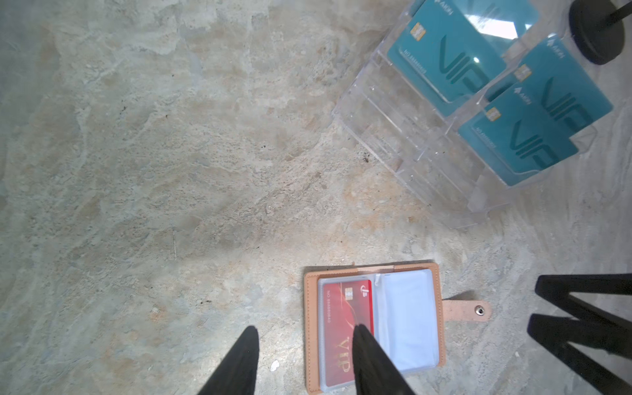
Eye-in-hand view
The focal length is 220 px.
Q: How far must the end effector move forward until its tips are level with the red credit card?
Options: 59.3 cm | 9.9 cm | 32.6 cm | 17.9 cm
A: 9.9 cm
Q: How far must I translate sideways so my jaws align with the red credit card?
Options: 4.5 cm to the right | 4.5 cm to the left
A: 4.5 cm to the right
